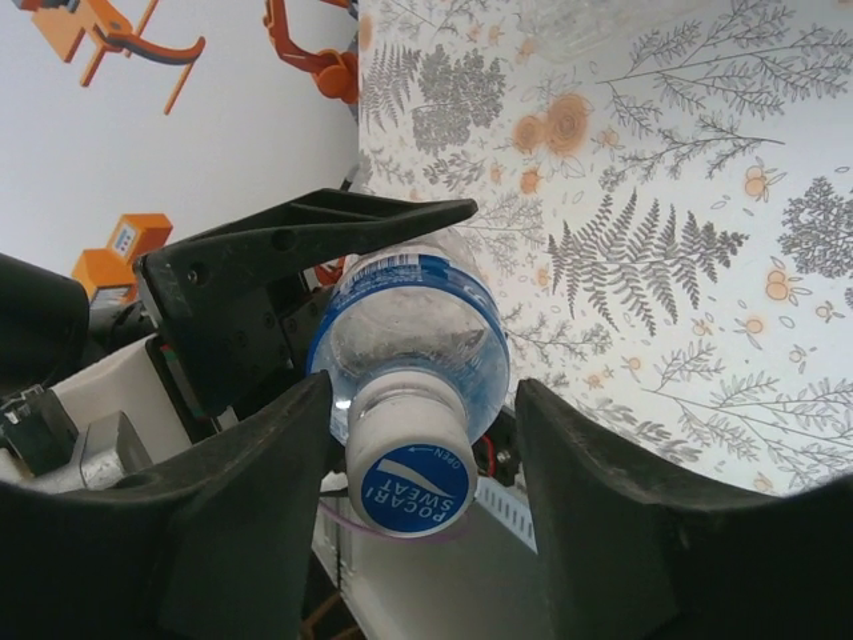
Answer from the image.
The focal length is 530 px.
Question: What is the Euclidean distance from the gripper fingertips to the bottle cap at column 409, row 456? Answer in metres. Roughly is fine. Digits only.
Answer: 0.04

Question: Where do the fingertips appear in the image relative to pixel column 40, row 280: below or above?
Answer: below

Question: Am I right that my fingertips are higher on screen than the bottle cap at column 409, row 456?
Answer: yes

